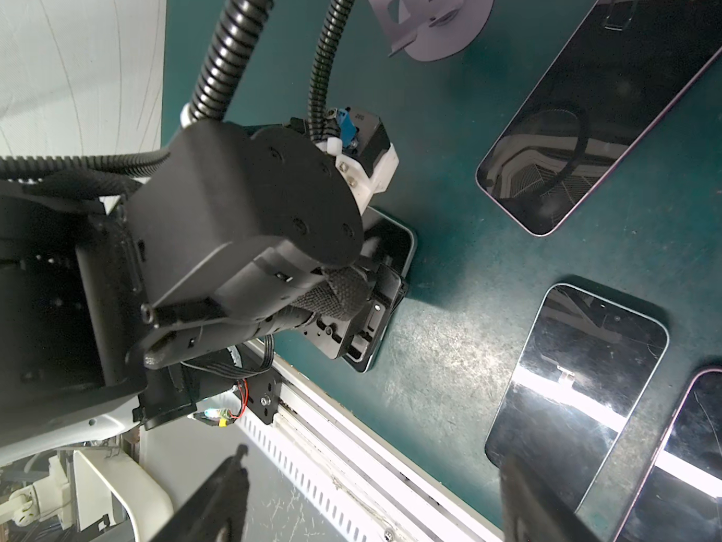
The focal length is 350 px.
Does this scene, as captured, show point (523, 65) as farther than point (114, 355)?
Yes

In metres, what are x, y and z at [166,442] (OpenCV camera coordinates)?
(-0.375, 0.312, 0.692)

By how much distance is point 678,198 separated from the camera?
7.79 inches

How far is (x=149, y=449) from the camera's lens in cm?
74.8

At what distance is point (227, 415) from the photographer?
0.499 meters

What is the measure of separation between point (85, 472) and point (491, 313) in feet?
3.253

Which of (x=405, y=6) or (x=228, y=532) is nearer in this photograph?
(x=228, y=532)

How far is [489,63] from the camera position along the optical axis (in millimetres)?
260

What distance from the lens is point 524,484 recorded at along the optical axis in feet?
0.258

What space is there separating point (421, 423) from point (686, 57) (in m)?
0.301

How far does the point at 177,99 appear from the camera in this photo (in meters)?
0.564

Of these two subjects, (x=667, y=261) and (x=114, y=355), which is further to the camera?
(x=667, y=261)

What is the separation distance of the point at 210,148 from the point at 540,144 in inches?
8.51

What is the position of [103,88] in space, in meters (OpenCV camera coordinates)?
(-0.401, -0.266, 0.564)

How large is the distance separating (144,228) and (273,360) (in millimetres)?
351

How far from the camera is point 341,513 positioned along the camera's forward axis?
1.293 feet

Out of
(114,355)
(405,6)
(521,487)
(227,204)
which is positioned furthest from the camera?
(405,6)

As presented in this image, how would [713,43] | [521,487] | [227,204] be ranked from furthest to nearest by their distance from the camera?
1. [713,43]
2. [227,204]
3. [521,487]

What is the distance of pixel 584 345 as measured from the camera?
0.227m

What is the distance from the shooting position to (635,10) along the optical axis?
0.655ft

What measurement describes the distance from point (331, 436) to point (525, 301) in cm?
26.0

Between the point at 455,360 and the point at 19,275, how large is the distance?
27.0 cm

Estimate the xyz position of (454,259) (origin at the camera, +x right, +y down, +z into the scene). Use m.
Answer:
(0.078, -0.009, 0.289)
